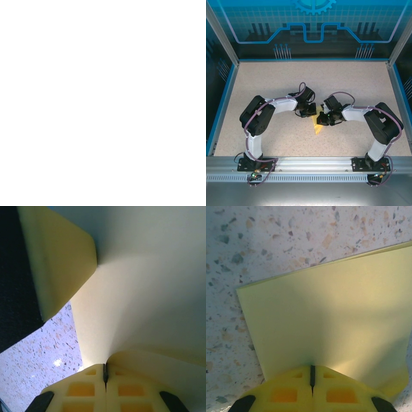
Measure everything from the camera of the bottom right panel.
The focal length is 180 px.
the paper at (334, 318) camera distance - 89 mm
Distance (the surface at (247, 262), the paper at (334, 318)) - 47 mm
Euclidean the surface at (357, 208)–the surface at (241, 373) - 83 mm
